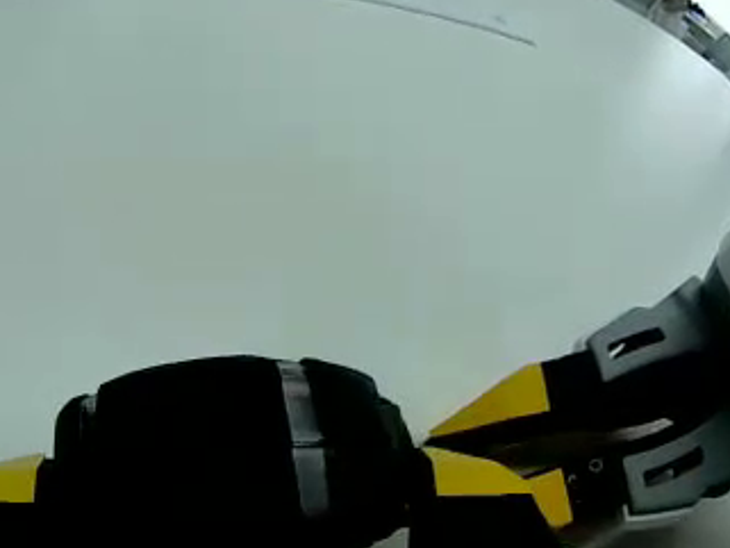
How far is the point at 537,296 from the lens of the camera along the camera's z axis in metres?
0.25

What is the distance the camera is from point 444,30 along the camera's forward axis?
419mm

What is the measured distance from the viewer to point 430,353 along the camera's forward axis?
0.20 metres

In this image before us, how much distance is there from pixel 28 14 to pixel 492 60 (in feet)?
1.32

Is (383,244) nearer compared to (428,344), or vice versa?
(428,344)

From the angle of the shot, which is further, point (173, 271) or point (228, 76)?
point (228, 76)

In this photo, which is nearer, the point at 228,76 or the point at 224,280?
the point at 224,280

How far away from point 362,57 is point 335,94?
2.49 inches

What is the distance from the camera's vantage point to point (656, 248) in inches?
12.79

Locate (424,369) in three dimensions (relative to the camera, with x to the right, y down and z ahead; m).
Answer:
(0.026, 0.040, 0.199)

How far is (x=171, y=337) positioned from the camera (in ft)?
0.55

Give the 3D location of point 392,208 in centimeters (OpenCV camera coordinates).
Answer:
(1.4, -3.4, 24.8)

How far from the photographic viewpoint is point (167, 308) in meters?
0.17

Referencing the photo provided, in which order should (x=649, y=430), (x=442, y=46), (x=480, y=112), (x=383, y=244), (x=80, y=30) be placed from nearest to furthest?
1. (x=649, y=430)
2. (x=383, y=244)
3. (x=80, y=30)
4. (x=480, y=112)
5. (x=442, y=46)

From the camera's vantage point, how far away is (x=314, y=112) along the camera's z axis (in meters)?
0.27

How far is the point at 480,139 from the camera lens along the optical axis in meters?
0.32

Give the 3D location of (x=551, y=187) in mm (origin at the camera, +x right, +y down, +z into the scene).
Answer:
(131, -55, 314)

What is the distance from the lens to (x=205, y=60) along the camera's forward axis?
27.4 cm

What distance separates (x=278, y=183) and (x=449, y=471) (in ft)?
0.56

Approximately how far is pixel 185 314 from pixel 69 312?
0.05m

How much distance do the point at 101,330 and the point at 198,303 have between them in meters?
0.04

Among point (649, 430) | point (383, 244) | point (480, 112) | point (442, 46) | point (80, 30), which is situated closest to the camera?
point (649, 430)

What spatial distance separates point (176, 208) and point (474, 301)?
0.481ft
